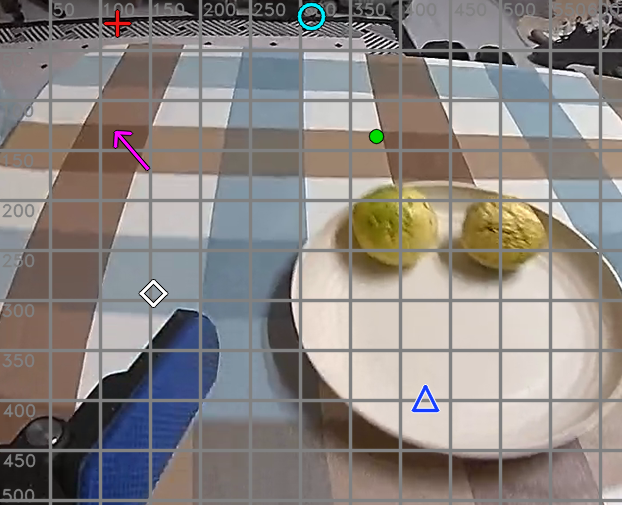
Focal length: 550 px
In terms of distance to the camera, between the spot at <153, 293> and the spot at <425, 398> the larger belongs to the spot at <153, 293>.
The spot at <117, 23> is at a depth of 62.7 inches.
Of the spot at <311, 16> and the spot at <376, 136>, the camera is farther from the spot at <311, 16>.
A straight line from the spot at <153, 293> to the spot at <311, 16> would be 63.1 inches long.
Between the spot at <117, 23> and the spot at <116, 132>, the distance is 54.7 inches.
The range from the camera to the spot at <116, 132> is 17.3 inches.
